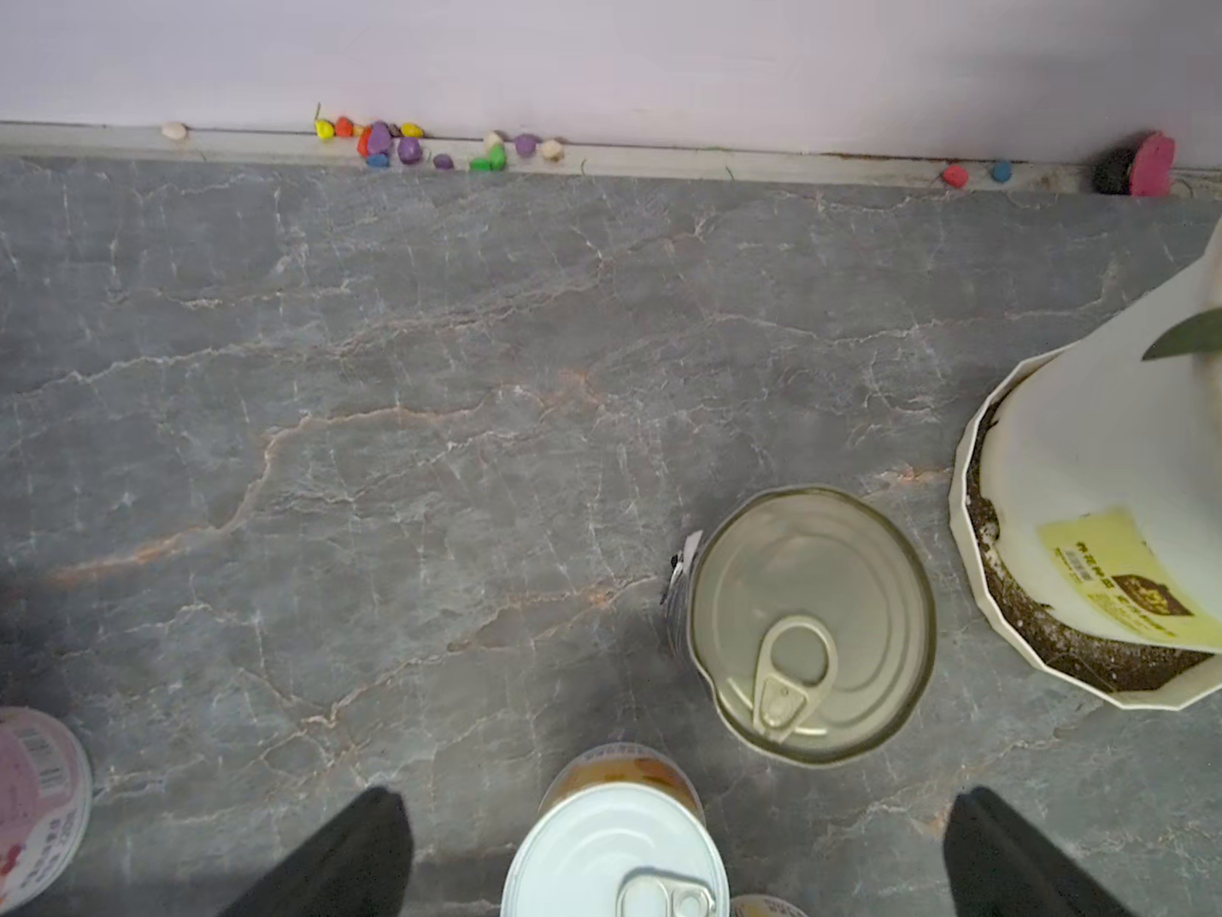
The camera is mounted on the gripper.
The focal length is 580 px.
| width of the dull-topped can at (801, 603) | 7.1 cm |
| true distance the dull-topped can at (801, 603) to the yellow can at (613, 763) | 10.4 cm |
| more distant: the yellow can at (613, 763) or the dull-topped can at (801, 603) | the yellow can |
